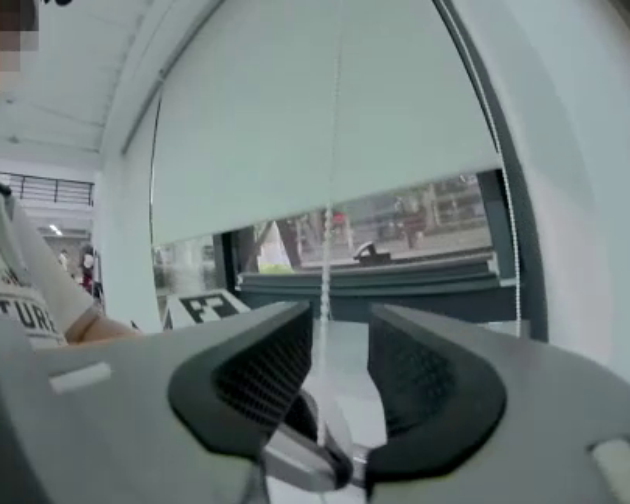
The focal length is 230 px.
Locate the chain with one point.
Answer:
[335, 109]

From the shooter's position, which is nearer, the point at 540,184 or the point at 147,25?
the point at 540,184

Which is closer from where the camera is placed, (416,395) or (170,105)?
(416,395)

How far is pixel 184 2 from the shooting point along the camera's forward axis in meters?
0.78

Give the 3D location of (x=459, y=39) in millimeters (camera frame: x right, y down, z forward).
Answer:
(274, -388, 274)

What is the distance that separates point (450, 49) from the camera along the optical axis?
29.0 cm

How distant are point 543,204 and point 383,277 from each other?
1.105ft

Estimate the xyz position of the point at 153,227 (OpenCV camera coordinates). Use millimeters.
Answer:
(-995, -103, 1323)

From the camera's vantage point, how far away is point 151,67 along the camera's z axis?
1.23 metres

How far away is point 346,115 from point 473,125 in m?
0.27

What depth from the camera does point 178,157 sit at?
1038 millimetres

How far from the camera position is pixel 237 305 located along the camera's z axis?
248mm

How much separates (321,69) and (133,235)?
2.05 metres

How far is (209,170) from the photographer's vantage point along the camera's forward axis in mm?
828

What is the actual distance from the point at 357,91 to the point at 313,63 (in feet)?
0.59

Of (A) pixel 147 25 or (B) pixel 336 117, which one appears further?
(A) pixel 147 25

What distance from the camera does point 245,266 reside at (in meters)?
0.83

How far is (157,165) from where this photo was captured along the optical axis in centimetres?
126.7
